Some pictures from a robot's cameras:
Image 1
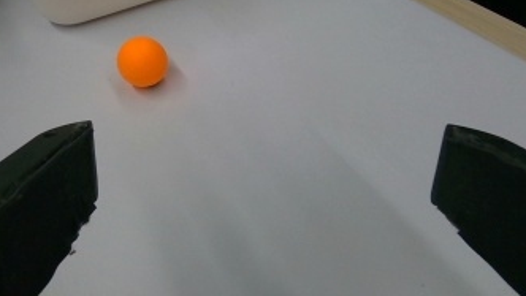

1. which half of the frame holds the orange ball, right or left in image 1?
left
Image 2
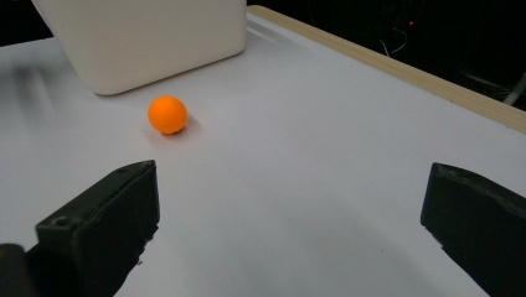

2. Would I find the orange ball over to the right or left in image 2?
left
